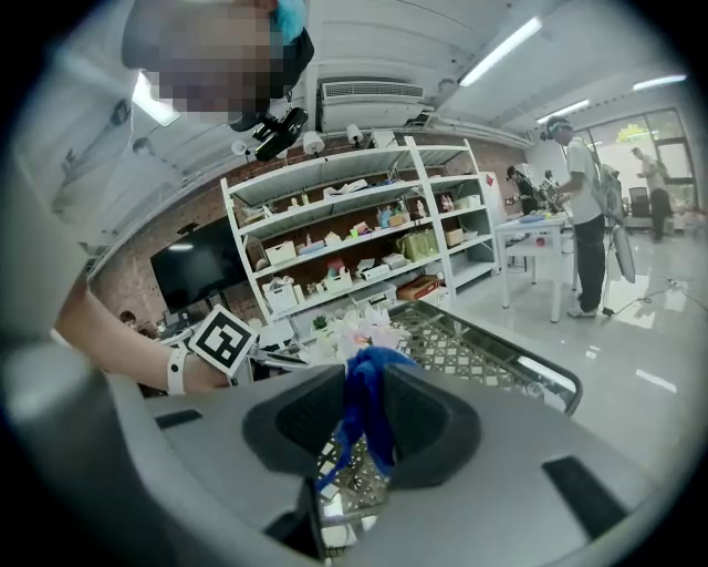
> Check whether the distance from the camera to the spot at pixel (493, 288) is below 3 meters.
Yes
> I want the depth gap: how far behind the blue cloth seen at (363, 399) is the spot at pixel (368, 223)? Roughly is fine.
The spot at pixel (368, 223) sits 2.1 meters further back.
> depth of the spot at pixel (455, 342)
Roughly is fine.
0.4 meters.
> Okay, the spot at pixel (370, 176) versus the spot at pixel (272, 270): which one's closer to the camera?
The spot at pixel (272, 270) is in front.
